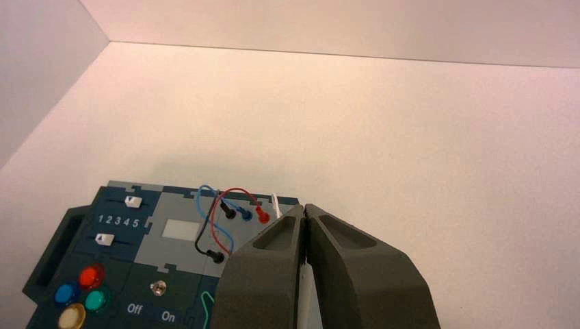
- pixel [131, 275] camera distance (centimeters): 35.7
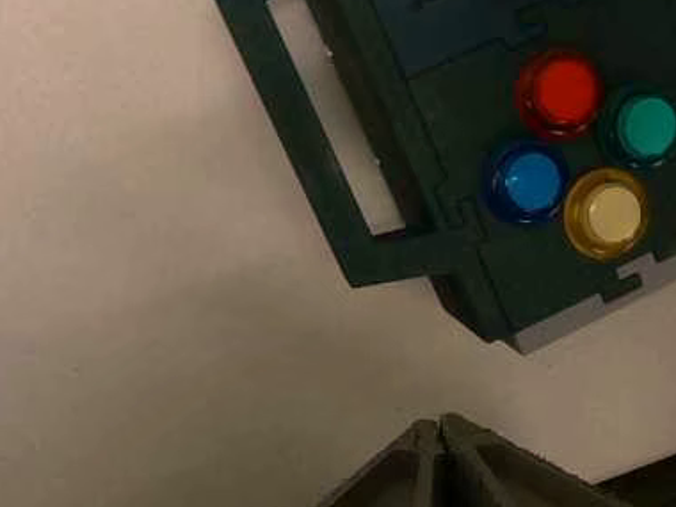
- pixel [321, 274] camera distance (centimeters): 35.7
